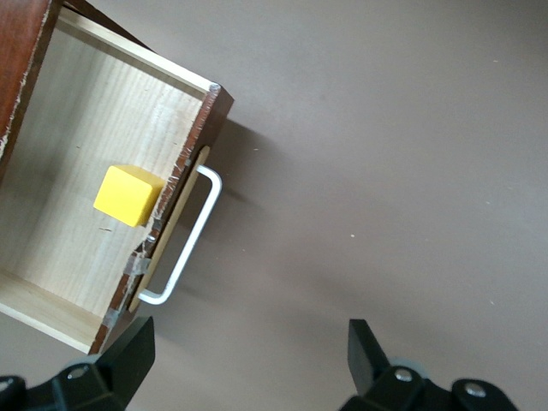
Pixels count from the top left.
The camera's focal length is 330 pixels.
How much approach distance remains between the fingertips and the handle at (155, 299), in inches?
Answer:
8 inches from the fingertips.
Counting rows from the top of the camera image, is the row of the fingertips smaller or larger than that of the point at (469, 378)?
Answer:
The row number is smaller for the fingertips.
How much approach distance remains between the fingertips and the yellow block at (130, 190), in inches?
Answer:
7 inches from the fingertips.
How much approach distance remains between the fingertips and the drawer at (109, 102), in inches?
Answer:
9 inches from the fingertips.
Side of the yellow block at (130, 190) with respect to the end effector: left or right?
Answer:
I'd say left.
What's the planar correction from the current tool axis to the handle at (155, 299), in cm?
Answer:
It's 12 centimeters left and 7 centimeters down.
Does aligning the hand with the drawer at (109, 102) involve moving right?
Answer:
no
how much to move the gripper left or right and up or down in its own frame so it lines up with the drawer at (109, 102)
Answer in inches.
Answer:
It's 7 inches left and 6 inches up.
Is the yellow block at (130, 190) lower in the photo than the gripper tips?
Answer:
No.
